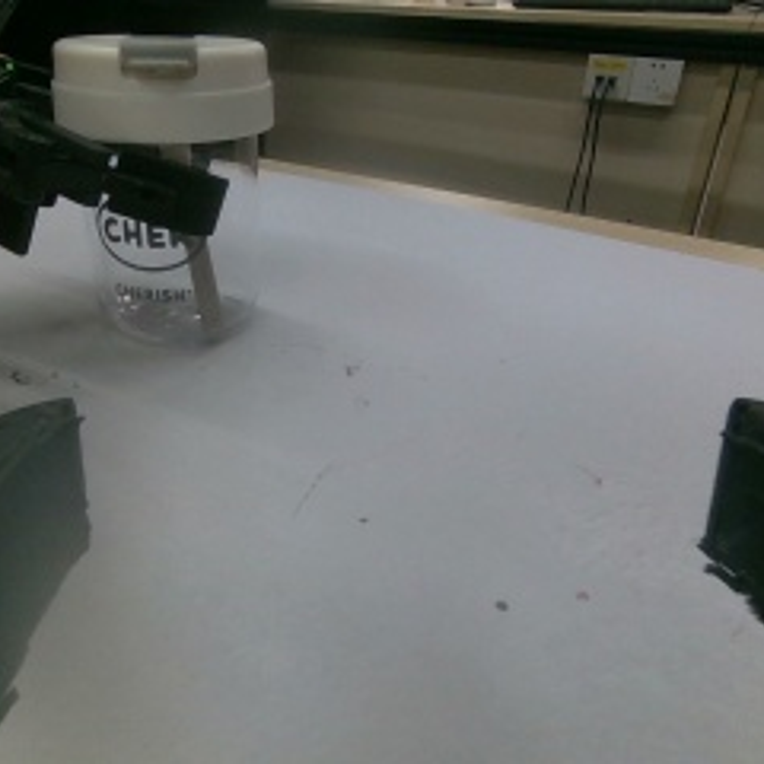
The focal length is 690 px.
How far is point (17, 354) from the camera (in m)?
0.287
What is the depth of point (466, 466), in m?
0.226
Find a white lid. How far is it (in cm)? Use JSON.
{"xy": [154, 90], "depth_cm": 23.1}
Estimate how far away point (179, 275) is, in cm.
26.9
